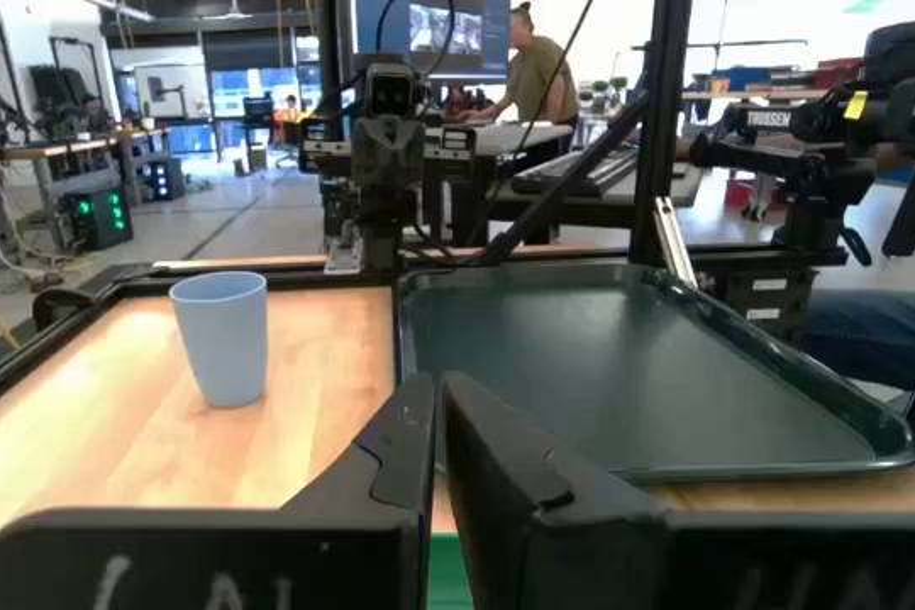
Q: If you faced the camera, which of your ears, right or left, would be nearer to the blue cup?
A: right
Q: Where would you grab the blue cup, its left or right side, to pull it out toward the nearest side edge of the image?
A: left
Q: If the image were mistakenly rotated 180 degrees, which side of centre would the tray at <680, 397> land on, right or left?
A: left
